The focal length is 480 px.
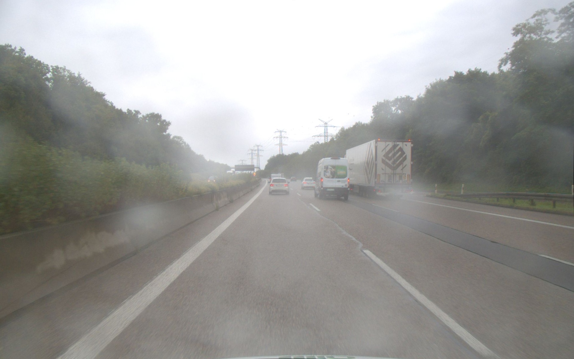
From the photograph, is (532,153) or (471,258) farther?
(532,153)

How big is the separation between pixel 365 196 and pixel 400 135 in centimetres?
445

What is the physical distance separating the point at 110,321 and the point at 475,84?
62.7 meters

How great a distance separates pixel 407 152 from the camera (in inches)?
1262

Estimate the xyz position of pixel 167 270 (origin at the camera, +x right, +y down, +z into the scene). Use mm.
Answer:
(-2051, 1485, 7995)

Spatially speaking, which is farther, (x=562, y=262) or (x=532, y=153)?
(x=532, y=153)

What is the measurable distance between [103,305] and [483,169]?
5483 centimetres

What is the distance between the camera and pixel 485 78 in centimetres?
6227

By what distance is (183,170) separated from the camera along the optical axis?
15.4 meters

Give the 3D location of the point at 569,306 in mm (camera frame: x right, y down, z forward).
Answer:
(3399, 1517, 5917)

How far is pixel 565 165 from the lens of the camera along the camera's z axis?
42260 millimetres

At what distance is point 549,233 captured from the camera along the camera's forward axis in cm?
1333

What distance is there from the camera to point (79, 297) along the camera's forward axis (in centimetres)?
610

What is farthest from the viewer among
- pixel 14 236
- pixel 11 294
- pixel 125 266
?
pixel 125 266

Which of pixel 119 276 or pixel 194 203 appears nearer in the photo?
pixel 119 276

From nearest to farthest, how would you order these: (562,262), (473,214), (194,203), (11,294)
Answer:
(11,294) < (562,262) < (194,203) < (473,214)

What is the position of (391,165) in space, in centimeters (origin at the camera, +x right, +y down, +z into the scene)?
(662, -67, 3200)

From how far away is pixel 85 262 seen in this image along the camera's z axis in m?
7.19

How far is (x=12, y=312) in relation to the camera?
5.03 meters

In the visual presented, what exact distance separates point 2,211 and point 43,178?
74 centimetres

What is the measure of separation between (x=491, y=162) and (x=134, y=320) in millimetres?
54195

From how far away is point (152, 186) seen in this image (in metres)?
11.1

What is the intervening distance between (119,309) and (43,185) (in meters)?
1.88
